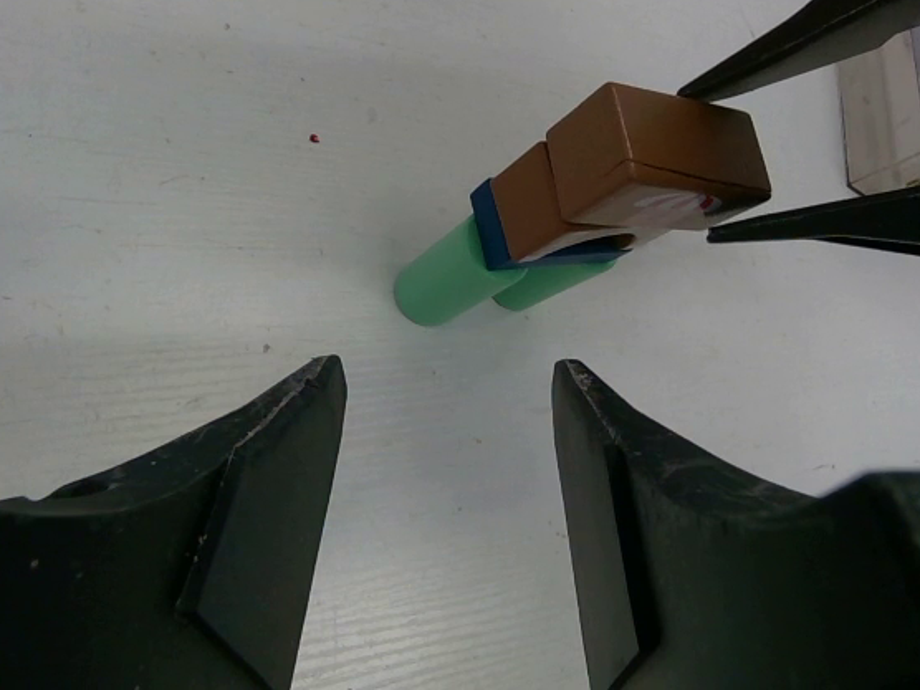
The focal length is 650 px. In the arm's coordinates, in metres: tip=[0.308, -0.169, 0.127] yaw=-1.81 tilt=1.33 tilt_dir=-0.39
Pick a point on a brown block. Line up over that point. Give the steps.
Brown block: pixel (644, 159)
Going straight down, the gripper lands at: (297, 446)
Offset right in the picture ≈ 0.042 m
Offset up in the picture ≈ 0.057 m
Picture right, in the arm's axes = (cos(yaw), sin(yaw)) = (cos(-1.81), sin(-1.81)) = (-0.237, -0.972)
Picture up, in the arm's axes = (-sin(yaw), cos(yaw)) = (0.972, -0.237)
Move = offset right × picture right + offset up × picture up = 0.042 × (-0.237, -0.972) + 0.057 × (0.972, -0.237) = (0.045, -0.054) m
Target = tip + move = (0.308, -0.169) + (0.045, -0.054) = (0.353, -0.223) m
Length of the move = √(0.045² + (-0.054)²) = 0.070 m
Already lined up (within 0.02 m)? 0.070 ≥ 0.02, so no
